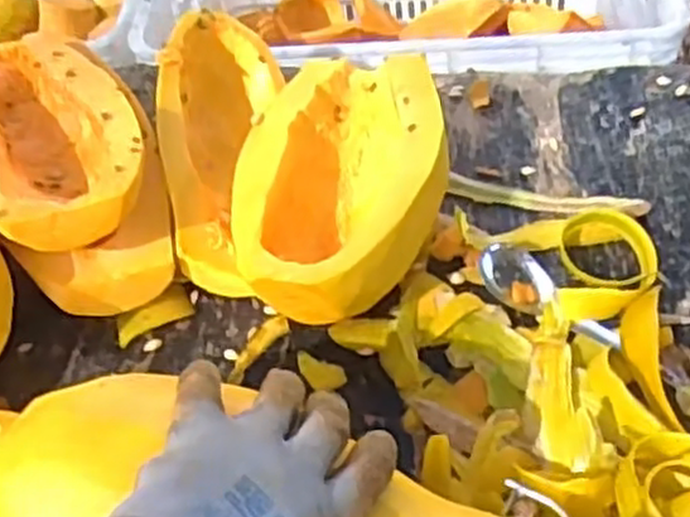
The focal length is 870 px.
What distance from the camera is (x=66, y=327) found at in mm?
609

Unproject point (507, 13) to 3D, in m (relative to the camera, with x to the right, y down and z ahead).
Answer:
(0.199, -0.299, 1.062)

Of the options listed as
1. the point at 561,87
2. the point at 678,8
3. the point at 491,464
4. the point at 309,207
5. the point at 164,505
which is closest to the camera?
the point at 164,505

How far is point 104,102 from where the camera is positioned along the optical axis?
59.7 cm

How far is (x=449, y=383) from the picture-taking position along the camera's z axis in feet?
1.798

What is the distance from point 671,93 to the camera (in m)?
0.680

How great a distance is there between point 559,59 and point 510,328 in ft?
1.059

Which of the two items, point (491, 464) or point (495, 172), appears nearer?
point (491, 464)

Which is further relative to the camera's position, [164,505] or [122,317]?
[122,317]

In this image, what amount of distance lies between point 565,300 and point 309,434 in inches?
9.54

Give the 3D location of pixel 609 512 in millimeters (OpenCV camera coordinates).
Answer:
(142, 136, 460)

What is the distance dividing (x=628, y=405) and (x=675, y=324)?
82 mm

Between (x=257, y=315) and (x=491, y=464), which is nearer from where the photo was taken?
(x=491, y=464)

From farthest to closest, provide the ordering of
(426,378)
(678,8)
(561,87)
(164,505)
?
(678,8) → (561,87) → (426,378) → (164,505)

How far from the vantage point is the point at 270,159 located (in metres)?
0.596

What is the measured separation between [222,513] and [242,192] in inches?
10.70

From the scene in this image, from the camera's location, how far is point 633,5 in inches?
36.91

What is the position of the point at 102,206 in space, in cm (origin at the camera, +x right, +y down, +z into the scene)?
(-14.5, -3.1, 53.0)

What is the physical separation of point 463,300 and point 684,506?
19.7 centimetres

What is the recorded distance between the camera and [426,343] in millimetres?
565

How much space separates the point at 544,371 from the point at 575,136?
0.715 ft

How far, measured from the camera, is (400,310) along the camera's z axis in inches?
22.79

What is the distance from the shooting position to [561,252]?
591 millimetres
